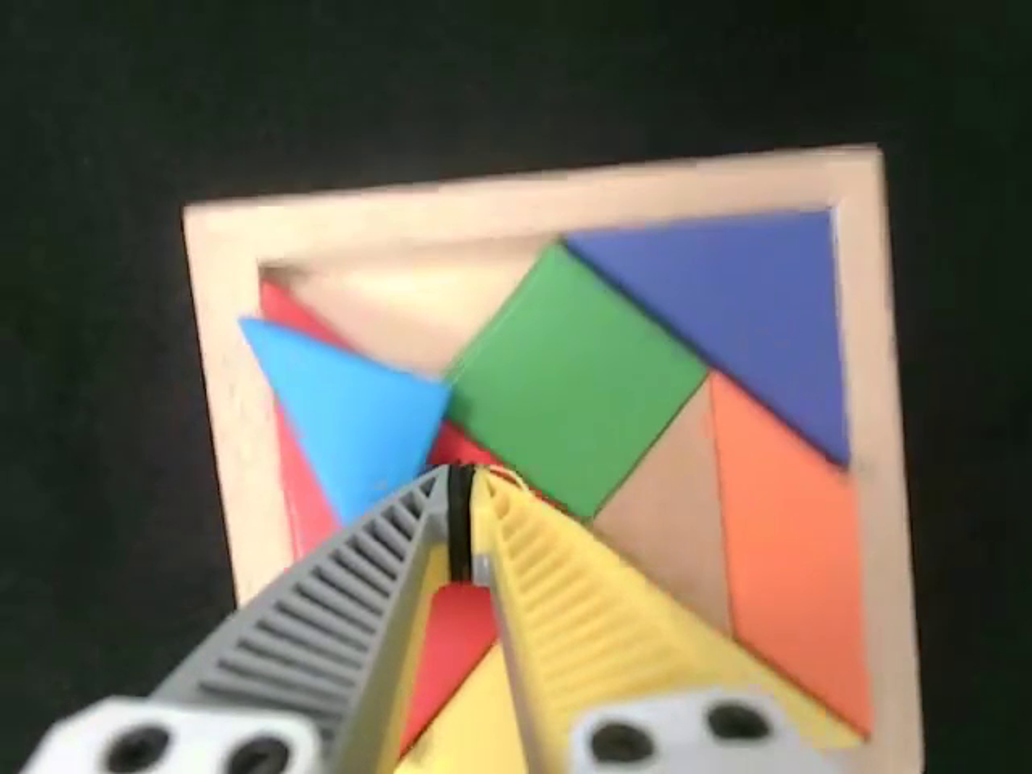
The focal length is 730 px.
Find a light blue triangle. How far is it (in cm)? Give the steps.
Position in the image: (347, 403)
Opposite edges: (287, 425), (401, 369)
Size in pixels = sqrt((401 - 287)^2 + (425 - 369)^2) = 127 px
Real size: about 2.1 cm
Distance = focal length * real size / size in pixels = 730 * 2.1 / 127 = 12.1 cm
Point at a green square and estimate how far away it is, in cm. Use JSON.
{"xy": [573, 379], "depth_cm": 13.2}
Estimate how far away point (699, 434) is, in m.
0.136
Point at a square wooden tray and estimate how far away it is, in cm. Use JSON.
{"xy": [486, 200], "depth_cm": 12.8}
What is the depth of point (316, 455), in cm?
12.3
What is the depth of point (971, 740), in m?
0.149
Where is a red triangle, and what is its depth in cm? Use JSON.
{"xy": [292, 468], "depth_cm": 12.5}
